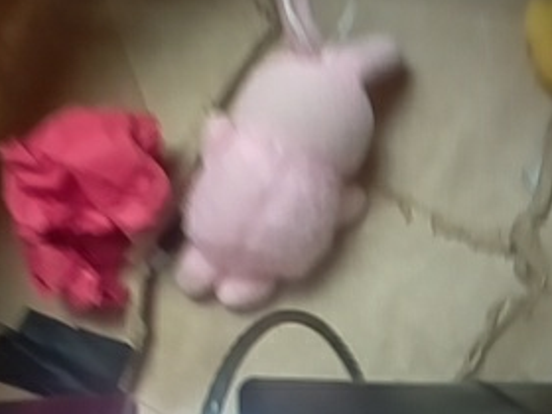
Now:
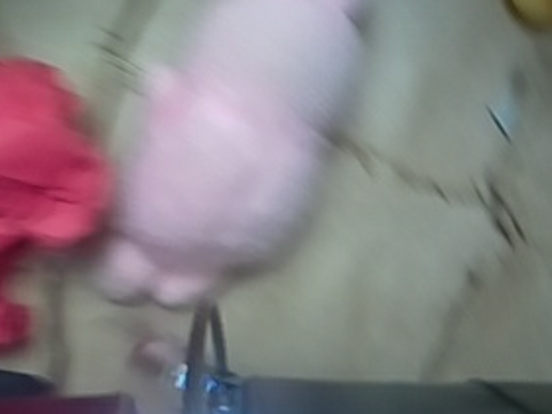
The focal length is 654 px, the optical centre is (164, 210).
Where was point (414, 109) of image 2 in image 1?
[452, 167]
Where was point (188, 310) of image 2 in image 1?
[243, 312]
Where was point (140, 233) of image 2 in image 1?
[195, 236]
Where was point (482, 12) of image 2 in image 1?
[520, 87]
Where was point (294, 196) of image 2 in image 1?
[306, 216]
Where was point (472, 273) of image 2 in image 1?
[496, 314]
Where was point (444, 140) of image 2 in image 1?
[477, 195]
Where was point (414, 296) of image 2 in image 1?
[438, 327]
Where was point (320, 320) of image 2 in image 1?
[352, 337]
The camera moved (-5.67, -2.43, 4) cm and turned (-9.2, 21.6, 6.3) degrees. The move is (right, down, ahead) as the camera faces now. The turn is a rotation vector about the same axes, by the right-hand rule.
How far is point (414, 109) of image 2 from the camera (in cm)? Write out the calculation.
In image 1: (452, 167)
Lens distortion: small
Corrected for the turn = (452, 167) rotated by (9.2, -21.6, -6.3) degrees = (181, 50)
Parallax in x = 181 - 414 = -233 px
Pixels from centre = 181 - 164 = 17 px
Depth = (focal length * move right - pixels from centre * move ahead) / parallax = (654 * (-5.67) - 17 * 4) / (-233) = (-3708.18 - 68) / (-233) = -3776.18 / (-233) = 16.2 cm
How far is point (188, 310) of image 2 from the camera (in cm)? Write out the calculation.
In image 1: (243, 312)
Lens distortion: small
Corrected for the turn = (243, 312) rotated by (9.2, -21.6, -6.3) degrees = (-2, 211)
Parallax in x = -2 - 188 = -190 px
Pixels from centre = -2 - 164 = -166 px
Depth = (focal length * move right - pixels from centre * move ahead) / parallax = (654 * (-5.67) - (-166) * 4) / (-190) = (-3708.18 - (-664)) / (-190) = -3044.18 / (-190) = 16.0 cm
